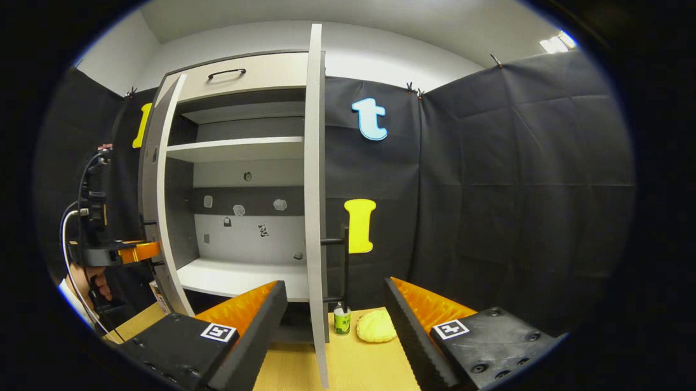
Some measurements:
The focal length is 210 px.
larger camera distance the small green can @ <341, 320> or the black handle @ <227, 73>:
The small green can.
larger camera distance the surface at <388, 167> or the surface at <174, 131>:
The surface at <388, 167>.
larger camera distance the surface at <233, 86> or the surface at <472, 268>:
The surface at <472, 268>.
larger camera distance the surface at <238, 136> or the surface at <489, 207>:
The surface at <489, 207>.
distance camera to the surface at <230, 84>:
37 centimeters.
